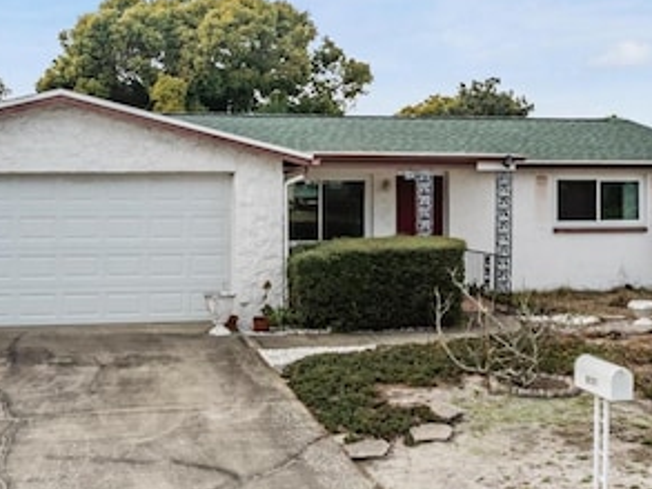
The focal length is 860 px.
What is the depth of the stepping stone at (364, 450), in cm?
682.4
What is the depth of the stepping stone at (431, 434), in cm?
717.2
